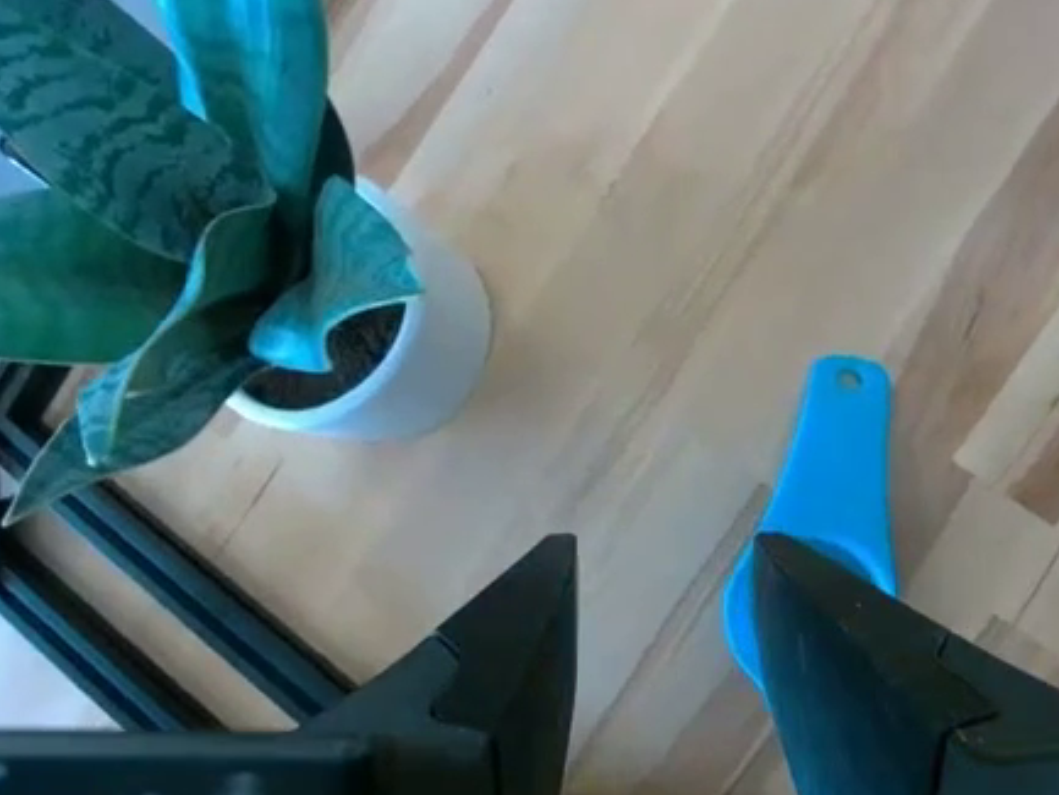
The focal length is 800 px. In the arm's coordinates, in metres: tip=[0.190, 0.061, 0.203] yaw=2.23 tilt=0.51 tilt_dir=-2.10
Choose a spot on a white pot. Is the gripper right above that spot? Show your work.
White pot: at (404, 402)
Going straight down, the gripper lands at: (739, 546)
Error right in the image ≈ -0.123 m
Error up in the image ≈ 0.055 m
Image right, in the arm's axes = (cos(yaw), sin(yaw)) = (cos(2.23), sin(2.23)) = (-0.612, 0.790)
Image up, in the arm's axes = (-sin(yaw), cos(yaw)) = (-0.790, -0.612)
Move = error right · image right + error up · image up = -0.123 · (-0.612, 0.790) + 0.055 · (-0.790, -0.612) = (0.032, -0.131) m
Target = tip + move = (0.190, 0.061) + (0.032, -0.131) = (0.222, -0.070) m
Distance to move = √(0.032² + (-0.131)²) = 0.135 m
Lined up (within 0.02 m)? 0.135 ≥ 0.02, so no
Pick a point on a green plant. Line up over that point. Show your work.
Green plant: at (116, 280)
Going straight down, the gripper lands at: (739, 546)
Error right in the image ≈ -0.169 m
Error up in the image ≈ 0.078 m
Image right, in the arm's axes = (cos(yaw), sin(yaw)) = (cos(2.23), sin(2.23)) = (-0.612, 0.790)
Image up, in the arm's axes = (-sin(yaw), cos(yaw)) = (-0.790, -0.612)
Move = error right · image right + error up · image up = -0.169 · (-0.612, 0.790) + 0.078 · (-0.790, -0.612) = (0.042, -0.181) m
Target = tip + move = (0.190, 0.061) + (0.042, -0.181) = (0.232, -0.120) m
Distance to move = √(0.042² + (-0.181)²) = 0.186 m
Lined up before the move (within 0.02 m)? 0.186 ≥ 0.02, so no
